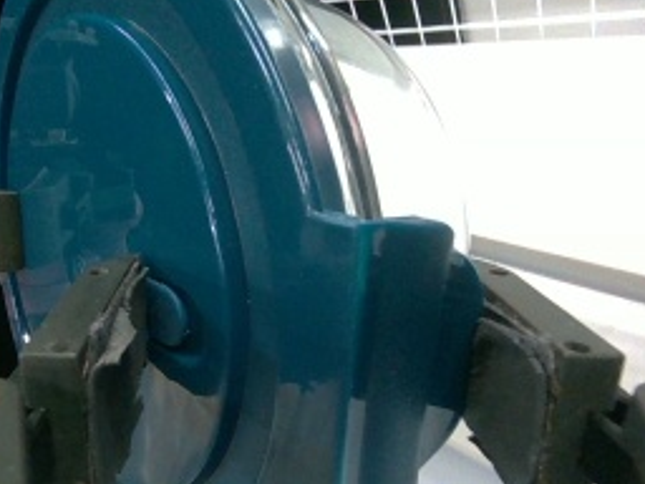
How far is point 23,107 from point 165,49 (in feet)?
0.29

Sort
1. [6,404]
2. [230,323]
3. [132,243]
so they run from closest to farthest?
1. [6,404]
2. [230,323]
3. [132,243]

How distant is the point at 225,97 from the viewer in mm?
80

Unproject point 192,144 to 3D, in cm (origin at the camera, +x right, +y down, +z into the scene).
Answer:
(-2.0, -1.5, 8.3)

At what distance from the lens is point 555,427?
0.07 metres

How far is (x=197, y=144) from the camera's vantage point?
8.3 cm

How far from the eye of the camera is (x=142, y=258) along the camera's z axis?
0.326 feet

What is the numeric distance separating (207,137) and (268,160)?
0.046ft

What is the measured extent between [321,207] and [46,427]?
0.04m

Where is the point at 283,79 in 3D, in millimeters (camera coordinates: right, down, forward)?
(-5, -21, 73)

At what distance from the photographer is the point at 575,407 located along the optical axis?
0.07 m

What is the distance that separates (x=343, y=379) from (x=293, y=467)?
19 millimetres

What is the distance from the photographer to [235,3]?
7.6 centimetres

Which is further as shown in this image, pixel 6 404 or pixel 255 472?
pixel 255 472

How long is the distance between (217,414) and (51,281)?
0.10m

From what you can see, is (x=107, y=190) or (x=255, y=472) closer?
(x=255, y=472)

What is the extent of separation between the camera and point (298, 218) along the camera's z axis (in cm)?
7.1

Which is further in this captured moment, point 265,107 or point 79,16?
point 79,16

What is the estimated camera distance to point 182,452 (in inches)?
3.93

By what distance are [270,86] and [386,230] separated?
0.03m

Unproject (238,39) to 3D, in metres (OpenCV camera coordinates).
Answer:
(-0.012, -0.028, 0.076)

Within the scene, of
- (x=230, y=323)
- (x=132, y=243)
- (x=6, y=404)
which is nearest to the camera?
(x=6, y=404)

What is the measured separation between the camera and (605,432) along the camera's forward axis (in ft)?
0.23
